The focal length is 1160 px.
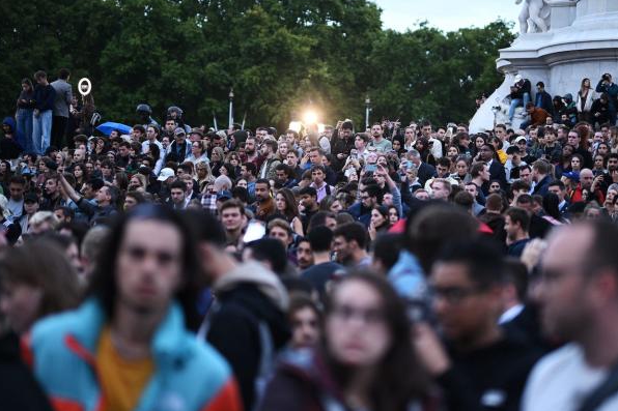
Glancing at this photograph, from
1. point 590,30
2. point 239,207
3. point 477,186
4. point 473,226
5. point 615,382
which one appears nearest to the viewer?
point 615,382

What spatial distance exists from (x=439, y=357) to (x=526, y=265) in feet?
12.5

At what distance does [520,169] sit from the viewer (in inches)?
675

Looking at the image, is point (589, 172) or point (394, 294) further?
point (589, 172)

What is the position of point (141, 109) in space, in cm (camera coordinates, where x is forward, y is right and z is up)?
(2676, -383, 221)

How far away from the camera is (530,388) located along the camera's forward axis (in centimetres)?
385

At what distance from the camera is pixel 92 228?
8283 millimetres

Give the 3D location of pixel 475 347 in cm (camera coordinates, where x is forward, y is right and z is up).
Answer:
(425, 61, -52)

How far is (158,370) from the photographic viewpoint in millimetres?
3806

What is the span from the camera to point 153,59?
5490 centimetres

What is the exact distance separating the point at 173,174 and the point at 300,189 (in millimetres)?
3644

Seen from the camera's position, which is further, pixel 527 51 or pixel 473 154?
pixel 527 51

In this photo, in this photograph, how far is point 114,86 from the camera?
54.7 meters

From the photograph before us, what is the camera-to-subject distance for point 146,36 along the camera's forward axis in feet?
180

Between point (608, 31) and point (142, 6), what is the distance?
108ft

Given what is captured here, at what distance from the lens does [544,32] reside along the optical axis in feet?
99.6

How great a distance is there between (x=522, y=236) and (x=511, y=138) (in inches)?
491

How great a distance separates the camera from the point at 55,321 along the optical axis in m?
3.94

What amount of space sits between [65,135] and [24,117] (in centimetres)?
95

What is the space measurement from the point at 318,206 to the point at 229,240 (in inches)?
187

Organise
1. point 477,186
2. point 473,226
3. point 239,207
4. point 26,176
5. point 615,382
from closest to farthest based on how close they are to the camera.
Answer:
point 615,382, point 473,226, point 239,207, point 477,186, point 26,176

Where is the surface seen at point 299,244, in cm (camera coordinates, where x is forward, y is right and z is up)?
(1009, -8, -34)

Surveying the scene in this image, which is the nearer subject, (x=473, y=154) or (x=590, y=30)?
(x=473, y=154)
